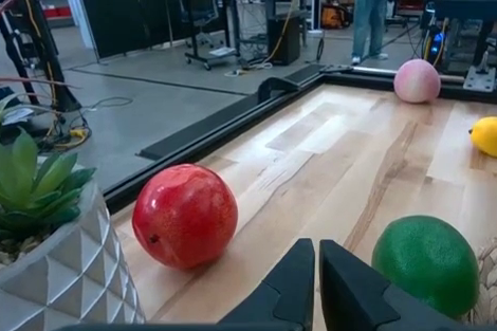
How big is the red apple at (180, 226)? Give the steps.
True span ≈ 8.0 cm
Endpoints: (162, 262), (209, 169)
Apparent span = sqrt((209 - 162)^2 + (262 - 169)^2) = 104 px
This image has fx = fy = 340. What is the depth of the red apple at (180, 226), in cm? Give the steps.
Depth = focal length * true span / apparent span = 340 * 8.0 / 104 = 26.2 cm
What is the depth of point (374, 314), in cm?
6.1
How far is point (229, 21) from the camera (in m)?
5.00
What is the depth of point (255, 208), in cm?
35.5
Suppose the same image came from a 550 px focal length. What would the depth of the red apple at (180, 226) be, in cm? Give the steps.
Depth = focal length * true span / apparent span = 550 * 8.0 / 104 = 42.3 cm
